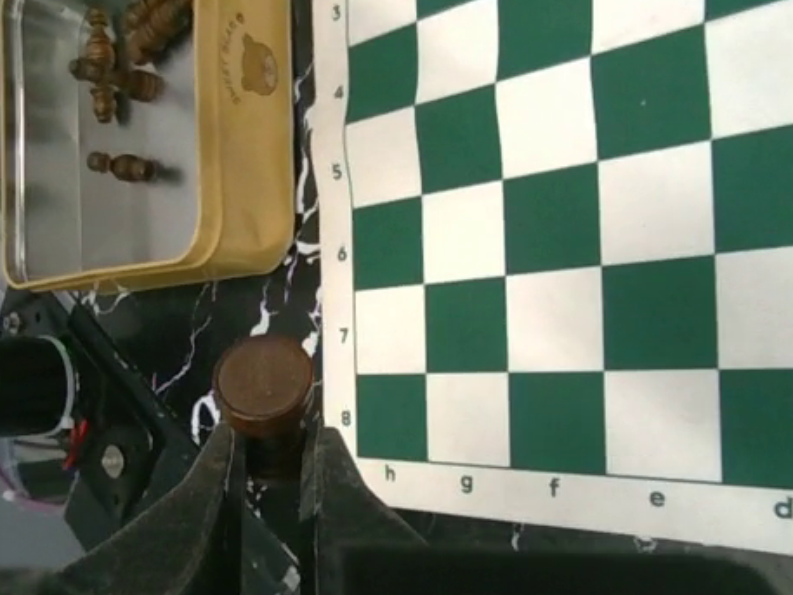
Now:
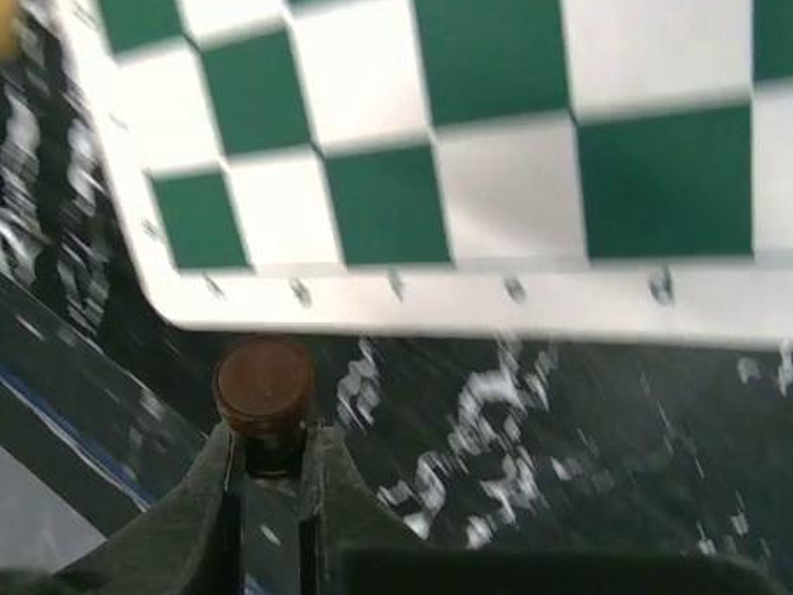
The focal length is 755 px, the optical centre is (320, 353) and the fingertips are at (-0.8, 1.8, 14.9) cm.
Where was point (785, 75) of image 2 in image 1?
out of view
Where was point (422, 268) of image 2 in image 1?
[578, 476]
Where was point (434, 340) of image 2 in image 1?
[578, 534]
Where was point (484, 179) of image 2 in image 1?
[642, 407]
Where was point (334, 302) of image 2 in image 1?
[493, 491]
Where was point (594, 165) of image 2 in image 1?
[732, 408]
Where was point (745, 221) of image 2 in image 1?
out of view
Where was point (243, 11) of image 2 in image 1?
[471, 271]
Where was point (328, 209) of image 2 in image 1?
[506, 415]
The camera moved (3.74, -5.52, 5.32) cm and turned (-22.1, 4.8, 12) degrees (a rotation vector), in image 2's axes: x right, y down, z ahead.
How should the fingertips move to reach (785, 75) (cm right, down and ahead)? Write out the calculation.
In image 1: out of view, so can't triangulate
Depth ≈ 14.9 cm
Right of the camera ≈ 9.3 cm
Down from the camera ≈ -5.6 cm
From the fingertips = (right, down, depth) - fingertips = (9.3, -5.6, 14.9) - (-0.8, 1.8, 14.9) = (10.1, -7.4, 0.0) cm
Between the fingers? no
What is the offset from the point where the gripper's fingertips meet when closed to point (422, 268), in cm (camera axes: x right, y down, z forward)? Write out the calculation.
In image 1: (578, 476)
Lens distortion: small
With the camera's turn undone = (578, 476) rotated by (22.1, -4.8, -12) degrees = (503, 133)
Disparity in y = 133 - 268 = -135 px
Pixels from centre = 133 - 353 = -220 px
Depth = (focal length · move down - pixels from centre · move ahead) / disparity = (755 · (-5.52) - (-220) · 5.32) / (-135) = (-4167.6 - (-1170.4)) / (-135) = -2997.2 / (-135) = 22.2 cm
Right of the camera = (x - centre x) · depth / focal length = (422 - 320) · 22.2 / 755 = 3.0 cm
Down from the camera = (y - centre y) · depth / focal length = (268 - 353) · 22.2 / 755 = -2.5 cm
From the fingertips = (right, down, depth) - fingertips = (3.0, -2.5, 22.2) - (-0.8, 1.8, 14.9) = (3.8, -4.3, 7.3) cm
Between the fingers? no
